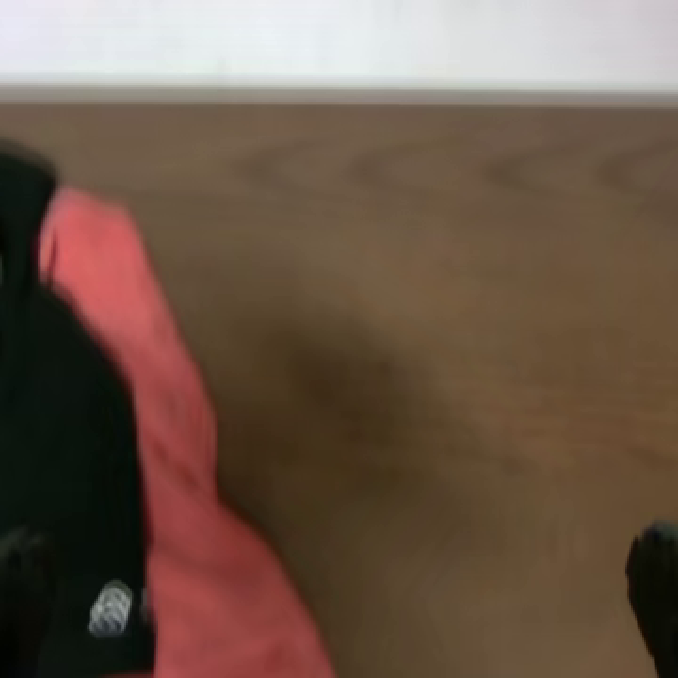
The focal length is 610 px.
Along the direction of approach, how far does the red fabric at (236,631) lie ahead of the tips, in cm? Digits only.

12.8

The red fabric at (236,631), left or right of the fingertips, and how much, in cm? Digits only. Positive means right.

-5.1

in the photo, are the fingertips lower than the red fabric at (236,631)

no

